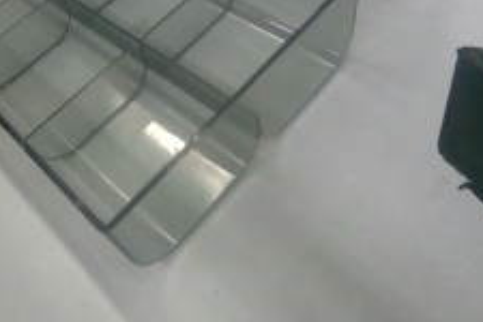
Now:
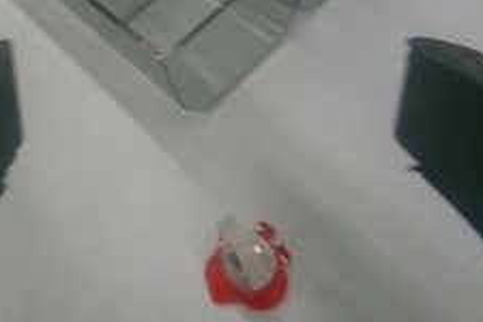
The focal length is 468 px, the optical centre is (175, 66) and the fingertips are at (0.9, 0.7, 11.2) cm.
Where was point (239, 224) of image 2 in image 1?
out of view
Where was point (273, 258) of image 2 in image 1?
out of view
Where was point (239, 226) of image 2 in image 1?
out of view
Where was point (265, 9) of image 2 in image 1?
[226, 140]
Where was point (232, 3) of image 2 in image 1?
[189, 152]
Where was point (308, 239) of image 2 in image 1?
out of view
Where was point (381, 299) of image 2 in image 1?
out of view
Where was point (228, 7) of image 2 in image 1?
[184, 158]
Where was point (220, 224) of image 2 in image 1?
out of view
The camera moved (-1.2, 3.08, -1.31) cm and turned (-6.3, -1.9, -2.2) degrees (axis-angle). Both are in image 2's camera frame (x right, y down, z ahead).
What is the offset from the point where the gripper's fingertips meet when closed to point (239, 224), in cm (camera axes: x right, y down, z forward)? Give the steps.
Match in image 1: out of view, so can't triangulate
Depth: about 13.9 cm
Right of the camera = (x - centre x) * depth / focal length = (239 - 175) * 13.9 / 468 = 1.9 cm
Down from the camera = (y - centre y) * depth / focal length = (224 - 66) * 13.9 / 468 = 4.7 cm
Offset = (right, down, depth) - fingertips = (1.9, 4.7, 13.9) - (0.9, 0.7, 11.2) = (1.0, 4.0, 2.7) cm
Between the fingers? no
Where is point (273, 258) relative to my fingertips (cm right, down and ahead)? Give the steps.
Match in image 1: out of view, so can't triangulate
Depth: about 13.8 cm
Right of the camera = (x - centre x) * depth / focal length = (273 - 175) * 13.8 / 468 = 2.9 cm
Down from the camera = (y - centre y) * depth / focal length = (258 - 66) * 13.8 / 468 = 5.7 cm
Offset = (right, down, depth) - fingertips = (2.9, 5.7, 13.8) - (0.9, 0.7, 11.2) = (2.0, 5.0, 2.6) cm
Between the fingers? no
